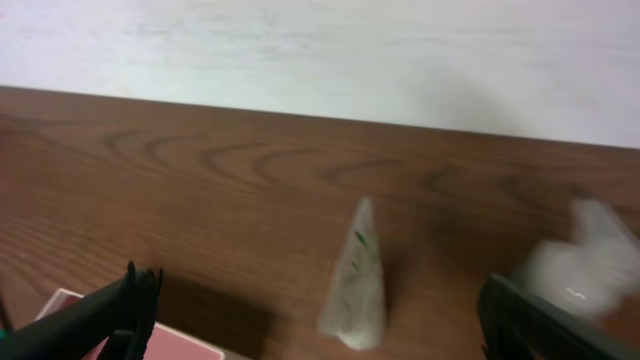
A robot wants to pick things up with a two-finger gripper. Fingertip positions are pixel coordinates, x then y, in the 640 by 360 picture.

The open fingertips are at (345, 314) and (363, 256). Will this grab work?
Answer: No

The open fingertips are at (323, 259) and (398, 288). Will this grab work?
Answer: Yes

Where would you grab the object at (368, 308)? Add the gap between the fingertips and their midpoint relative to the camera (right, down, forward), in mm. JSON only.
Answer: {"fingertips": [[328, 272], [383, 297]], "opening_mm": 36, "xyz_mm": [23, 63, 193]}

